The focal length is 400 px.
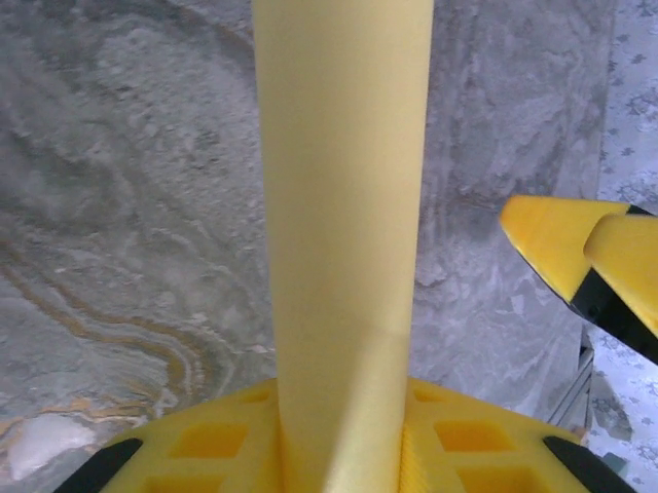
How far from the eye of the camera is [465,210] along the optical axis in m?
0.28

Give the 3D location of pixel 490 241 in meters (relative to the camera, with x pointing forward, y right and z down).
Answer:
(0.317, 0.123, -0.004)

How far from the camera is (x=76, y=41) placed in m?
0.11

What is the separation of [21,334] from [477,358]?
0.31m

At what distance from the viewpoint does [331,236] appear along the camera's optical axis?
5.3 centimetres

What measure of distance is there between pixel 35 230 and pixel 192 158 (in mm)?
52

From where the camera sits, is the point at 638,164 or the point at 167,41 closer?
the point at 167,41

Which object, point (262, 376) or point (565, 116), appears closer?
point (262, 376)

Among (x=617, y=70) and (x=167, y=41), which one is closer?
(x=167, y=41)

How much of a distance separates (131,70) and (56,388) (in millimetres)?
101

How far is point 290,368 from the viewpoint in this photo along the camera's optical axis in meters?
0.06

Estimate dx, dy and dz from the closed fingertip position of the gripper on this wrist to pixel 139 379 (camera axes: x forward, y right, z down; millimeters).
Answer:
(47, -69, 11)

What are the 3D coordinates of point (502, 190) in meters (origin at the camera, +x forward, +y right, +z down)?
(0.317, 0.133, -0.045)

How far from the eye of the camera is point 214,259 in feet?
0.50

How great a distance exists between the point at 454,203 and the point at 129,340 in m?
0.21

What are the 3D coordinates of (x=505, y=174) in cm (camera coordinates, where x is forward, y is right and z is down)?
(31.6, 13.5, -5.7)

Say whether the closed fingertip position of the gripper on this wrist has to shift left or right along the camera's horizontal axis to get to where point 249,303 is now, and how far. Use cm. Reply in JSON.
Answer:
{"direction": "left", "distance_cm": 3.6}

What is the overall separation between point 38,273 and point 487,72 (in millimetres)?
279

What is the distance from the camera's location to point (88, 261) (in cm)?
12.3

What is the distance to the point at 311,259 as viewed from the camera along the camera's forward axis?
0.05 m

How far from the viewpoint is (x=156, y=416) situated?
5.76 inches

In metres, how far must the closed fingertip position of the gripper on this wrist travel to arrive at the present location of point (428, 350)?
0.20

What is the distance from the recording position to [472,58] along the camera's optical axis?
257 mm

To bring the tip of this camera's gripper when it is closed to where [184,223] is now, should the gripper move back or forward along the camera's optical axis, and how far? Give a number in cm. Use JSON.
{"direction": "forward", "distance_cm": 5.0}

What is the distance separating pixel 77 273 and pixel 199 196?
0.152 ft

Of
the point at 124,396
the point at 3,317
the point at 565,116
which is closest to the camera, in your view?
the point at 3,317

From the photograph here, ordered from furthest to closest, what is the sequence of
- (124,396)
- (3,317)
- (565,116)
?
(565,116)
(124,396)
(3,317)
